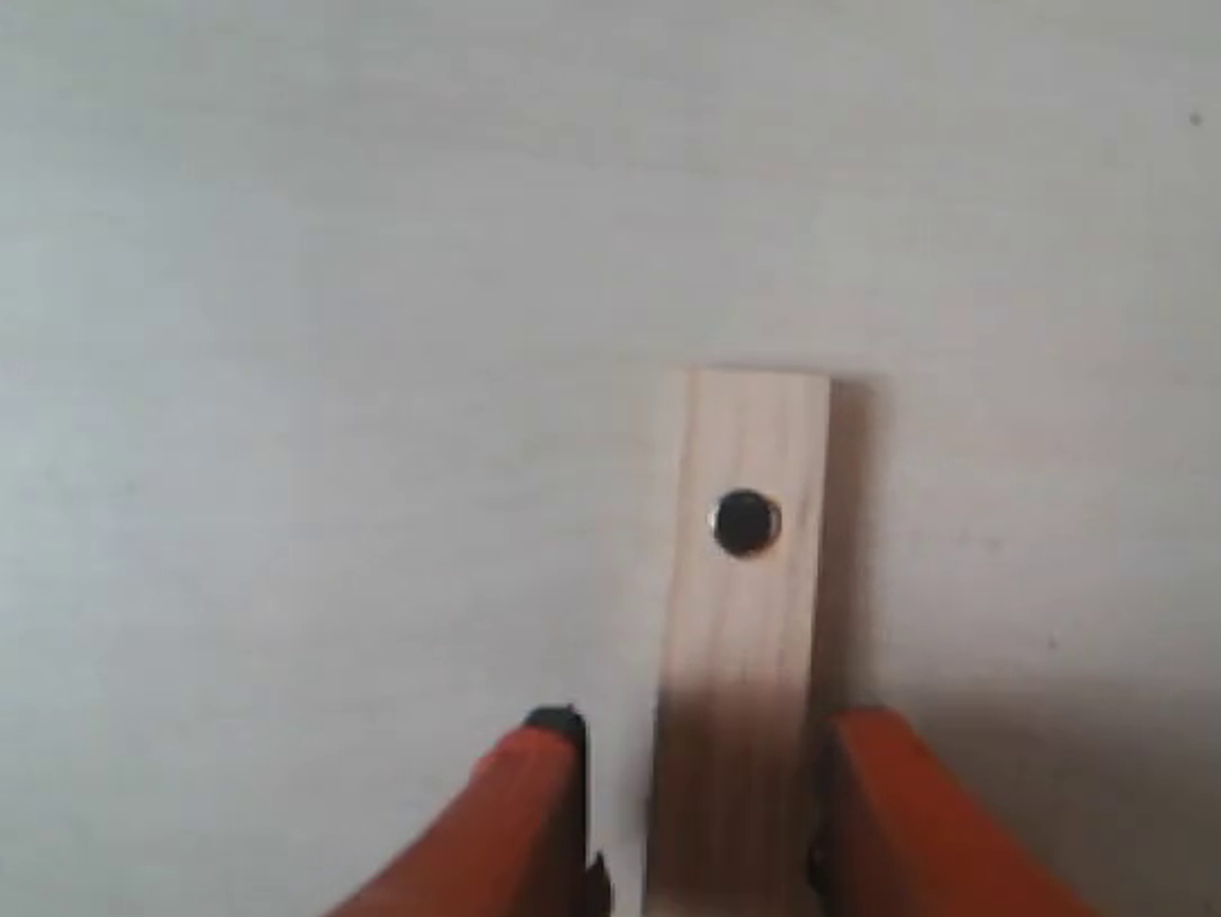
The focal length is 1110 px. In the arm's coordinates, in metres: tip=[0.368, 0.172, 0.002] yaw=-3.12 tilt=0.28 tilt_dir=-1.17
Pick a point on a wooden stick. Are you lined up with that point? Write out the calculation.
Wooden stick: pixel (724, 861)
Going straight down, the gripper lands at: (712, 787)
Offset right in the picture ≈ 0.002 m
Offset up in the picture ≈ -0.008 m
Picture right, in the arm's axes = (cos(yaw), sin(yaw)) = (cos(-3.12), sin(-3.12)) = (-1.000, -0.022)
Picture up, in the arm's axes = (-sin(yaw), cos(yaw)) = (0.022, -1.000)
Move = offset right · picture right + offset up · picture up = 0.002 · (-1.000, -0.022) + (-0.008) · (0.022, -1.000) = (-0.002, 0.008) m
Target = tip + move = (0.368, 0.172) + (-0.002, 0.008) = (0.366, 0.180) m
Distance to move = √((-0.002)² + 0.008²) = 0.008 m
Lined up (within 0.02 m)? 0.008 < 0.02, so yes
